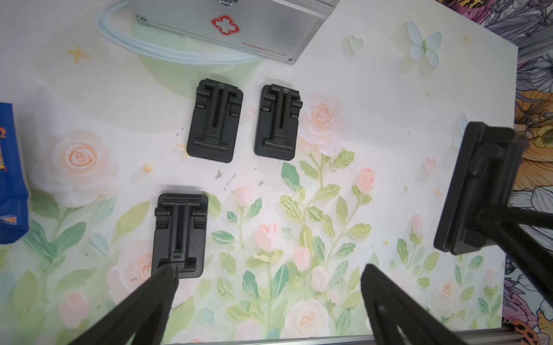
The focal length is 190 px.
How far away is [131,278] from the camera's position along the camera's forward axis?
0.276 metres

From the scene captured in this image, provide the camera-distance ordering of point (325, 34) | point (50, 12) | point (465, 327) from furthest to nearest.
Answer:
1. point (465, 327)
2. point (325, 34)
3. point (50, 12)

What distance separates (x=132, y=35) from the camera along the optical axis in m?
0.288

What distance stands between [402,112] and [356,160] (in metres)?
0.158

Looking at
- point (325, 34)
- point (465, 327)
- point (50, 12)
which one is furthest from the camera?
point (465, 327)

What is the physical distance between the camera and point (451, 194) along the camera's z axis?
0.597 ft

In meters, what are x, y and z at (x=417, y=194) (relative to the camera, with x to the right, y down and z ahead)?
(0.322, 0.057, 0.425)

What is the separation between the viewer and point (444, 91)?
1.516ft

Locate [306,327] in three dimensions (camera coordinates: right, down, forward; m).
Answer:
(0.065, 0.269, 0.346)

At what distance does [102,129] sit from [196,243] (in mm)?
203

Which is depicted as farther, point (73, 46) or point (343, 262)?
point (343, 262)

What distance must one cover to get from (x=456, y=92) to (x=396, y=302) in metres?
0.608

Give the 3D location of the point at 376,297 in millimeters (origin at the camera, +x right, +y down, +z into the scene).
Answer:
(48, 56, 89)

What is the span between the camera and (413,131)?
0.430 metres

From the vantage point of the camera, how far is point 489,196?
0.170m

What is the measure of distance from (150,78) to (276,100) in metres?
0.195

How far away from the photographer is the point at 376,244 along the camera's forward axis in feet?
1.285

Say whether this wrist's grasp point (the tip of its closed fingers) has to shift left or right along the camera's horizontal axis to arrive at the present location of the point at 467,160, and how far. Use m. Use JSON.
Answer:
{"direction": "right", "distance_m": 0.179}

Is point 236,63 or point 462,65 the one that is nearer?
point 236,63

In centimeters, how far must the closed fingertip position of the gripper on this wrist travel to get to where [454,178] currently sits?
19.7

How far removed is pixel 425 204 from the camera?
0.431 meters

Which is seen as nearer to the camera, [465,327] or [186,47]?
[186,47]

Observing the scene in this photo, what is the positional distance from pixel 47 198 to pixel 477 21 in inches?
39.10

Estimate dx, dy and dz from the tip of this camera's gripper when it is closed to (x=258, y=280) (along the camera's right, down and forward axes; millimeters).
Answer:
(-20, 129, 230)

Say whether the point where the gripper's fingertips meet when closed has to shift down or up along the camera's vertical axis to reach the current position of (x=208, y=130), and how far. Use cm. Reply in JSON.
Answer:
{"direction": "up", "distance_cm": 10.0}

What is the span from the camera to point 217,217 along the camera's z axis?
0.311 m

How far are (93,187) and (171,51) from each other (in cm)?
21.9
